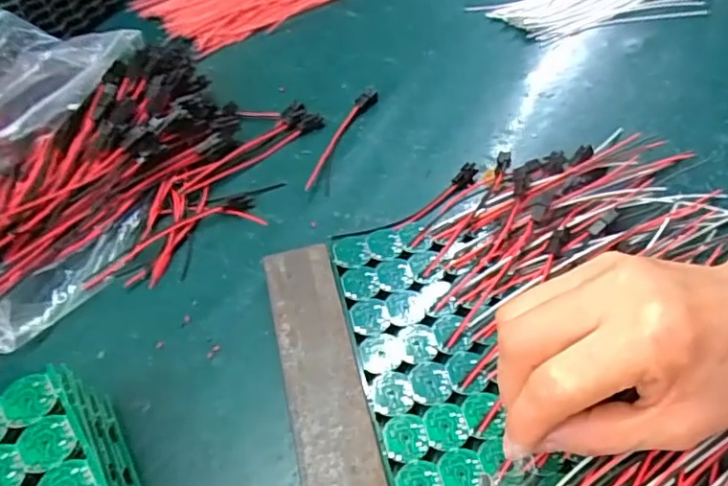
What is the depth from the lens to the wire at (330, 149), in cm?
39.8
